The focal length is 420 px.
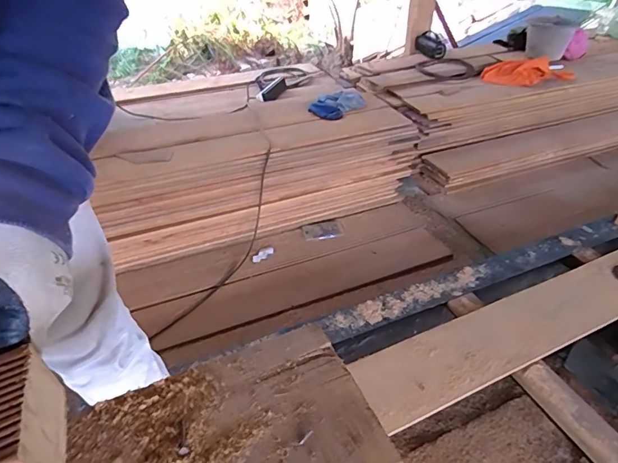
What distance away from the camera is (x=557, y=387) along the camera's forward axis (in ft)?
3.30

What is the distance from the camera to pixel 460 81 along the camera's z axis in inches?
87.85

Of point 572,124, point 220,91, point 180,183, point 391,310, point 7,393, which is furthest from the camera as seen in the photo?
point 220,91

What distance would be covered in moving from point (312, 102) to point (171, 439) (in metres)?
1.79

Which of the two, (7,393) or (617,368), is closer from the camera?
(7,393)

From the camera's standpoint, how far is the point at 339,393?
1.017 ft

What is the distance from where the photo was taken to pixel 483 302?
1234mm

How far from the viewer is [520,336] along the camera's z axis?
109.0cm

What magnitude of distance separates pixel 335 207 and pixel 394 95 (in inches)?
32.52

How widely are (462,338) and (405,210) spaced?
769 millimetres

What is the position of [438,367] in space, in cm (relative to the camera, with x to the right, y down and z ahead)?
(32.2, 33.8, 104.3)

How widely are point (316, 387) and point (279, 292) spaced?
3.942 feet

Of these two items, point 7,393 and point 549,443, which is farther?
point 549,443

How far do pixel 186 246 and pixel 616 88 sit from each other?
232.3cm

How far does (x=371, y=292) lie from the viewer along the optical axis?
1496 millimetres

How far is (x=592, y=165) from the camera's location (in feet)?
6.70

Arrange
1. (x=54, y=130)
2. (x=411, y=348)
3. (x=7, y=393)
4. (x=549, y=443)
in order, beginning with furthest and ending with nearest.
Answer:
(x=549, y=443) → (x=411, y=348) → (x=54, y=130) → (x=7, y=393)

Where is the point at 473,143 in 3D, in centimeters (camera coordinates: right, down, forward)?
(81.0, -43.4, 206.5)

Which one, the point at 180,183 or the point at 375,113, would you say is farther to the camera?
the point at 375,113

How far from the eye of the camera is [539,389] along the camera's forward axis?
1007 mm

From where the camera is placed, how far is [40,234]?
24.7 centimetres

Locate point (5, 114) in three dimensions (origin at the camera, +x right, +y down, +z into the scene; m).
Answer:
(-0.177, -0.069, 0.254)

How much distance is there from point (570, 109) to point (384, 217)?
1.23 metres
